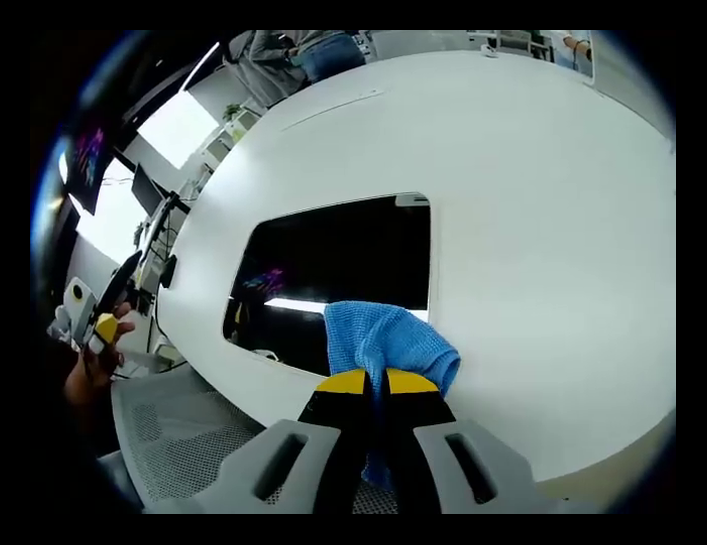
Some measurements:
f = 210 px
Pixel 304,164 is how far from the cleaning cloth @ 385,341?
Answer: Approximately 292 mm.
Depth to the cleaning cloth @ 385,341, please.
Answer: It's about 113 mm away.
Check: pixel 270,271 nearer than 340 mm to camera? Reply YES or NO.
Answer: YES
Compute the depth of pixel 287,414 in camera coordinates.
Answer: Close to 146 mm.
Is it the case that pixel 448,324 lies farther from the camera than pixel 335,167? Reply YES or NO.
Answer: NO
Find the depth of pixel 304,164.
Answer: Somewhere near 289 mm.
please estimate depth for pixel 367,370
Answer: About 103 mm from the camera.
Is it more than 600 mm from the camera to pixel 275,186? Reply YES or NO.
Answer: NO
